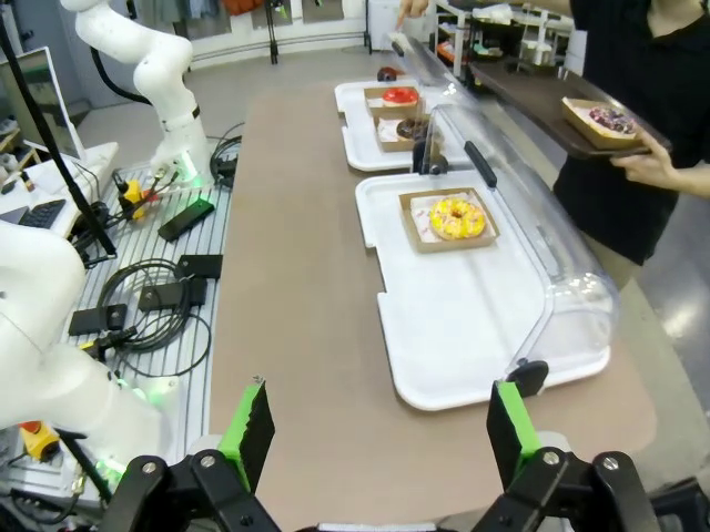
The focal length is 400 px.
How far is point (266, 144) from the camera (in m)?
0.91
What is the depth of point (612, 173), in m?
0.64
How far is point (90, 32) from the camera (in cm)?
63.8
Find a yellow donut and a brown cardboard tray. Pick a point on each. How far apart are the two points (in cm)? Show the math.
Yellow donut: pixel (457, 218), depth ~ 65.1 cm
Brown cardboard tray: pixel (482, 241), depth ~ 63.0 cm
Difference in the image plane ~ 5.2 cm
Depth difference = 65.1 - 63.0 = 2.1 cm
Straight-line distance = sqrt(difference in the image plane**2 + depth difference**2) = sqrt(5.2**2 + 2.1**2) = 5.6 cm
